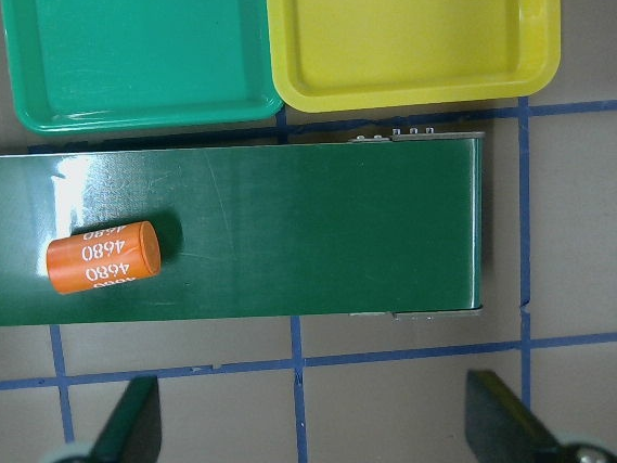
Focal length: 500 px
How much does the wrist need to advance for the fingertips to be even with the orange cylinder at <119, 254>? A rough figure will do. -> 10 inches
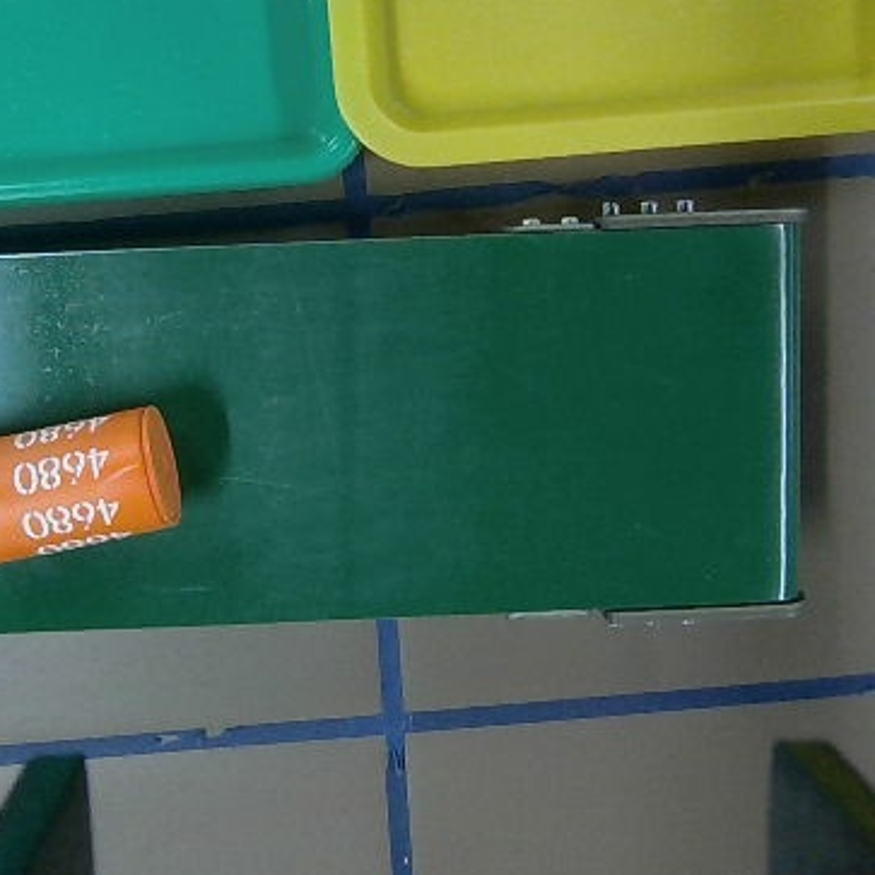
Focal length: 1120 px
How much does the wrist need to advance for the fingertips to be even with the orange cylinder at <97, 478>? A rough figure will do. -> 10 inches
